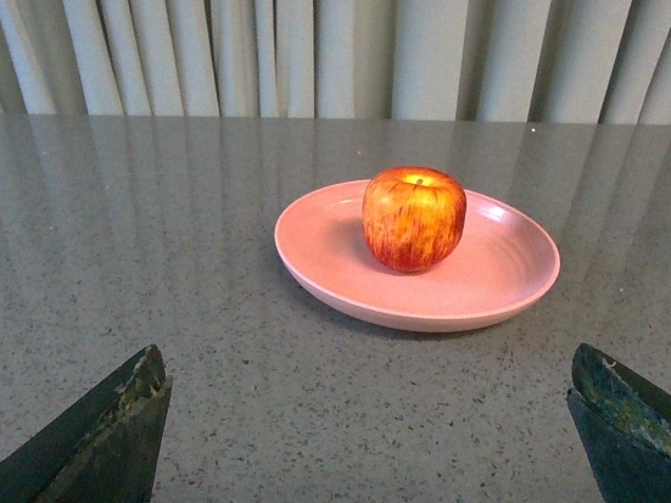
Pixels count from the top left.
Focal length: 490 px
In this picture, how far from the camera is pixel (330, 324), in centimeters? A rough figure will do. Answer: 29 cm
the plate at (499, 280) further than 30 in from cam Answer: no
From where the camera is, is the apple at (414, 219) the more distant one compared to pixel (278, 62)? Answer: no
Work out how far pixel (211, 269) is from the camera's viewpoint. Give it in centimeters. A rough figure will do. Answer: 34 cm
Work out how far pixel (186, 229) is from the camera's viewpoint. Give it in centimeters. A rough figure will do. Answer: 40 cm
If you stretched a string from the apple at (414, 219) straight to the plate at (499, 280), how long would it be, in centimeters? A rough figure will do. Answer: 8 cm
